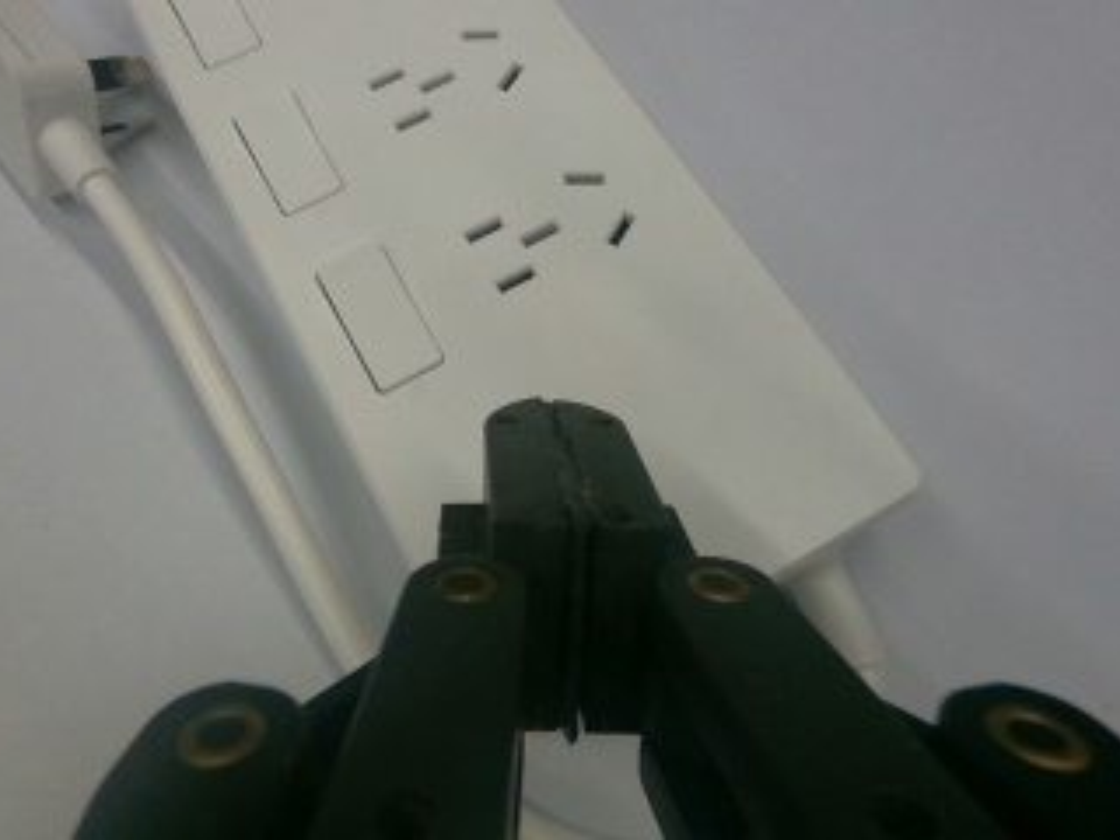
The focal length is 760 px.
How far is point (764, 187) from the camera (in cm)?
17.8
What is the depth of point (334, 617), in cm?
13.5
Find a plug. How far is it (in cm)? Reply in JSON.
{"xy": [33, 78], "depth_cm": 15.3}
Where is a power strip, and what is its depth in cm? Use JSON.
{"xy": [502, 253], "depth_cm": 14.4}
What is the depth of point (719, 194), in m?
0.18
